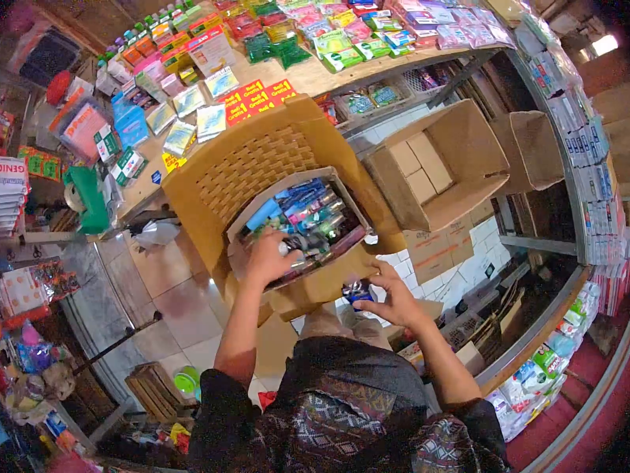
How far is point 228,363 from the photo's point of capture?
376 millimetres

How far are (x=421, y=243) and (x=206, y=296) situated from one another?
128.6 cm

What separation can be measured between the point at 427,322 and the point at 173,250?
1377mm

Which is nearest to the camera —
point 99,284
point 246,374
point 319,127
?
point 246,374

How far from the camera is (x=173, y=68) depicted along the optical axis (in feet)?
1.394

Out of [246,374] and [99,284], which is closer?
[246,374]

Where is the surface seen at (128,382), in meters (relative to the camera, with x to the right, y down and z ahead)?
(-1.302, 1.047, 1.081)

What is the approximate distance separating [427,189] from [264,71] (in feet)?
2.408

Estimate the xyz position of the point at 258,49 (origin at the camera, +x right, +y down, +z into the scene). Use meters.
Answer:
(-0.135, -0.476, 0.465)

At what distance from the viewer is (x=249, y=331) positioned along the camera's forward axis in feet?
1.346

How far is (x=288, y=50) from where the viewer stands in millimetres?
471

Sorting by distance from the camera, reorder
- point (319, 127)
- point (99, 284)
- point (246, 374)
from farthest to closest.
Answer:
point (99, 284), point (319, 127), point (246, 374)

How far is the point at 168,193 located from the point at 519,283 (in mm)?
1721

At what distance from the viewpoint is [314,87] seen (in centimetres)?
51.0

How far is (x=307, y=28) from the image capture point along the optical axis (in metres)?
0.461

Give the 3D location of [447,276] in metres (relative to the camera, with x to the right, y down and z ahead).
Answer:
(0.851, 0.252, 1.363)

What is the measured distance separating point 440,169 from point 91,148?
1.211 m

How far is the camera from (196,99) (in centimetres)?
47.8

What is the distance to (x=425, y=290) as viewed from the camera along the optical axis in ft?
4.483

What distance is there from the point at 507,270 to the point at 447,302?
58.2 cm

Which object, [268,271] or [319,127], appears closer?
[268,271]

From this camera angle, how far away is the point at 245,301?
1.369 ft
